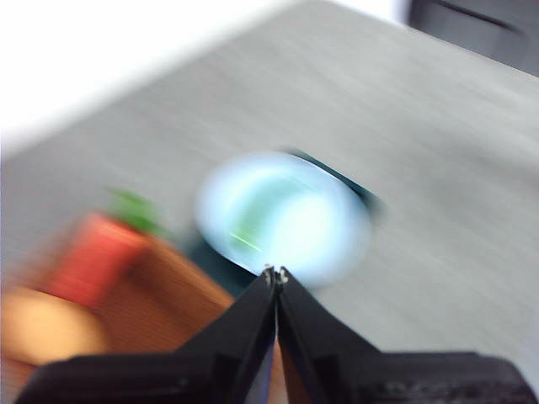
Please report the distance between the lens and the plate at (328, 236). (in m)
Looks like 0.527 m.

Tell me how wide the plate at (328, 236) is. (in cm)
Something like 26.5 cm.

